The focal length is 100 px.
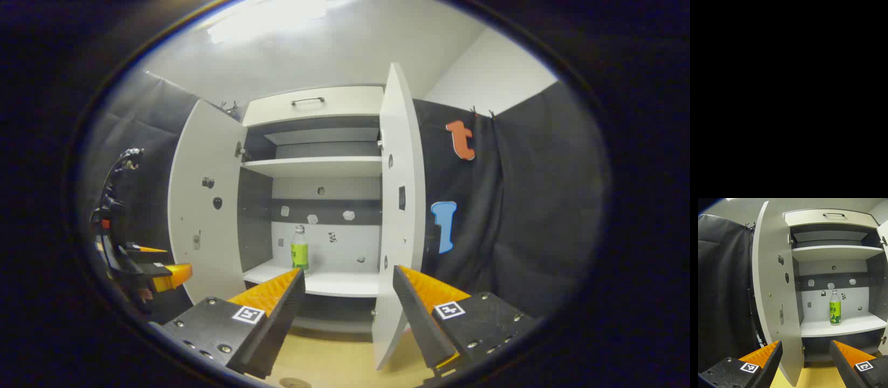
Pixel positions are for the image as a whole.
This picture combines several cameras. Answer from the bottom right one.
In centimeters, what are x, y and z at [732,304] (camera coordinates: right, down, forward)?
(-40.7, 7.8, 57.7)

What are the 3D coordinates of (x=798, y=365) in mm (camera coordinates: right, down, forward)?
(12, 339, 317)

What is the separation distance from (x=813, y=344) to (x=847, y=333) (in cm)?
29.5

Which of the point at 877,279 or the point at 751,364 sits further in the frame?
the point at 877,279

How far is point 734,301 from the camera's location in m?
0.603

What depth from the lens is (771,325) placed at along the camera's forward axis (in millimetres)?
194

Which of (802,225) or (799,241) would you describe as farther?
(799,241)

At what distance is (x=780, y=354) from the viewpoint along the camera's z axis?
12.6 centimetres

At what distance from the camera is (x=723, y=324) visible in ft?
1.554

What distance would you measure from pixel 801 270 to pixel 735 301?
0.515 m

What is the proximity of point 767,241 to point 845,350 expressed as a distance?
272mm

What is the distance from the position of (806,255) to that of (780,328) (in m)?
0.450

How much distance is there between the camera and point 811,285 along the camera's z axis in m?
0.663

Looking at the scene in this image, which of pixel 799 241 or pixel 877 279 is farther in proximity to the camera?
pixel 799 241

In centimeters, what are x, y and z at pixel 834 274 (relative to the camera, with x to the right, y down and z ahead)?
(27.4, -14.4, 62.5)

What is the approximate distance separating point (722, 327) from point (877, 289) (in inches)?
38.24

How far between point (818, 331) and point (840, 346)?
34.6 cm

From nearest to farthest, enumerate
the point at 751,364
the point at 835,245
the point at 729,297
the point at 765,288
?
1. the point at 751,364
2. the point at 765,288
3. the point at 835,245
4. the point at 729,297

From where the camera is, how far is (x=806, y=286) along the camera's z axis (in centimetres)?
66.9

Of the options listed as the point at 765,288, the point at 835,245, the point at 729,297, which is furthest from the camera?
the point at 729,297

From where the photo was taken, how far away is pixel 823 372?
1.299ft

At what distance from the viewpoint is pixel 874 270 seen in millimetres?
463

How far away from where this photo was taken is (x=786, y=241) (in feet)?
1.155
